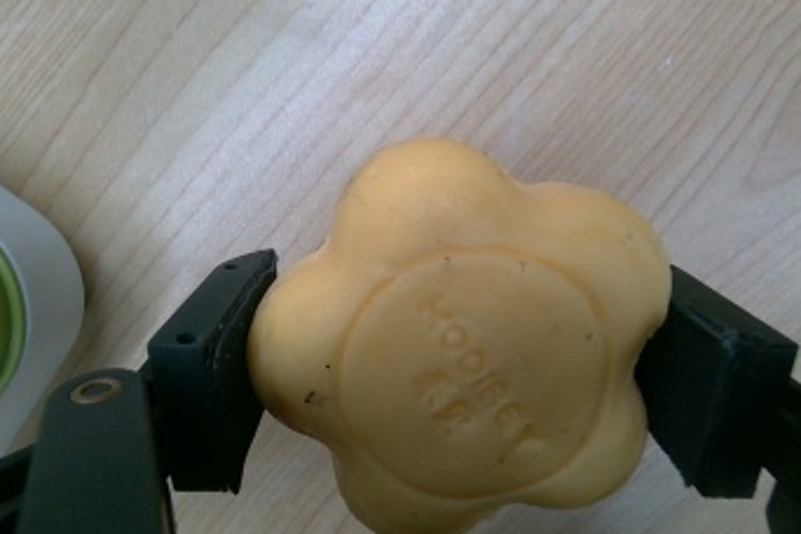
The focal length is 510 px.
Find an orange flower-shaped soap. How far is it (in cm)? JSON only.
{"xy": [453, 331], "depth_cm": 6.6}
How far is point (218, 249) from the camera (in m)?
0.122
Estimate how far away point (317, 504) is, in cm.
13.1
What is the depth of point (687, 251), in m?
0.116
